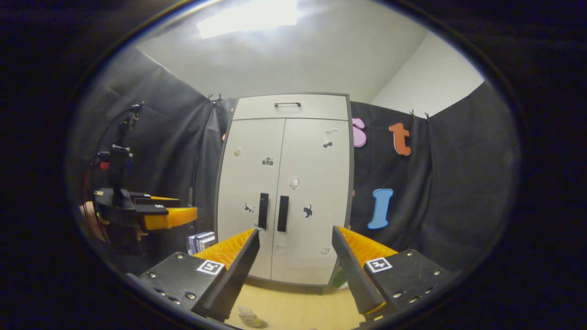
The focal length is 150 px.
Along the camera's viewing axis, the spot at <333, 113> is 0.562 meters out.
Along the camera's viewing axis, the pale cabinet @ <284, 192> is 0.501 meters out.
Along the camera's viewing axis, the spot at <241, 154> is 0.551 meters out.
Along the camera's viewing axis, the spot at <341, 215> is 0.470 meters out.
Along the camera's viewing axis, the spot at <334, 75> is 1.819 meters out.
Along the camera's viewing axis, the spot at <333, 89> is 2.152 meters out.
